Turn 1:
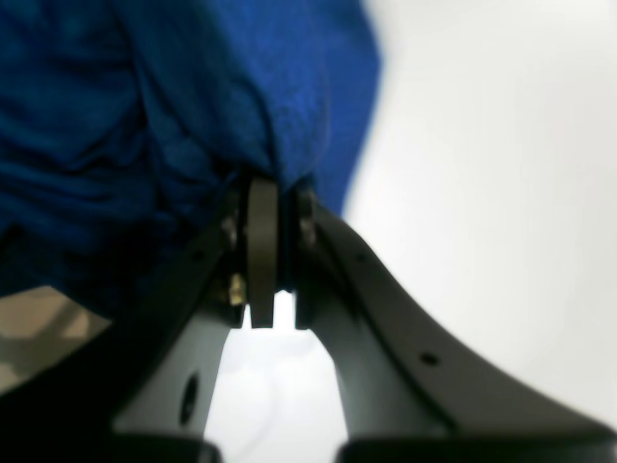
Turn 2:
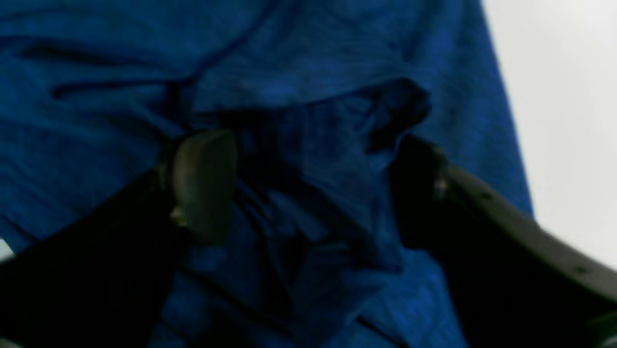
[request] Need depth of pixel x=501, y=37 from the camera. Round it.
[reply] 12 centimetres, roughly.
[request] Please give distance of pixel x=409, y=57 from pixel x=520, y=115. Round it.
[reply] About 6 centimetres apart.
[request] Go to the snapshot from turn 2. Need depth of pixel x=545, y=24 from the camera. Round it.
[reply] Approximately 12 centimetres.
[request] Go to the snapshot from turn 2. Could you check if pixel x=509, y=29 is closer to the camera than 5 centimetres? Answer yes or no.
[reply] no
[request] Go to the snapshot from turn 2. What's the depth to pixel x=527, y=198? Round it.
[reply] That's 13 centimetres.
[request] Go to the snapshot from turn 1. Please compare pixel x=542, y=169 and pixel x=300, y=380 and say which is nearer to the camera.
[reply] Pixel x=300, y=380 is the nearer one.
